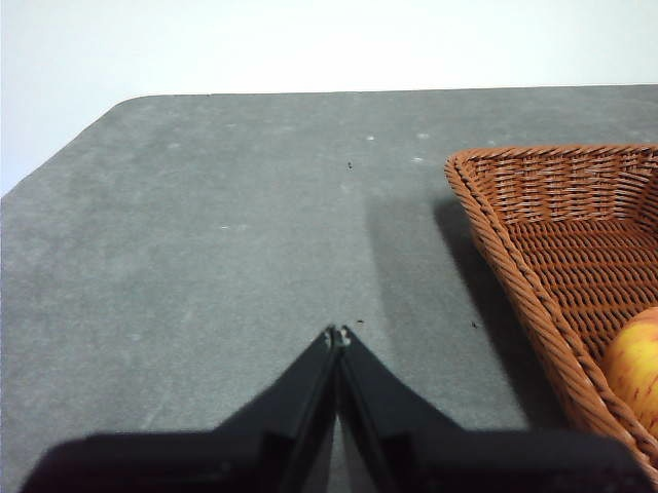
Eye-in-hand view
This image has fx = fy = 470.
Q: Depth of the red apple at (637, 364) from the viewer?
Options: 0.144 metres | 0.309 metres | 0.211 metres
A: 0.211 metres
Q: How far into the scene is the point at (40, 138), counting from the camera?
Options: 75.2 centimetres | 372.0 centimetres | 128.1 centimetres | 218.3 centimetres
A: 75.2 centimetres
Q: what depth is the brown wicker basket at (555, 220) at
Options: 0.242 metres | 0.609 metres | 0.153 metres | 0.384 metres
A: 0.384 metres
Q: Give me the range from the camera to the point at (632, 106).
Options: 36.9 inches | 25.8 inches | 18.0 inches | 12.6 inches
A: 25.8 inches
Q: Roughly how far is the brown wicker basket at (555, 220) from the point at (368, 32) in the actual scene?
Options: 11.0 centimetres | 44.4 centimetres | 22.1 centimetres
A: 44.4 centimetres
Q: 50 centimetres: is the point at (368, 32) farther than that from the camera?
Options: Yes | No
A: Yes
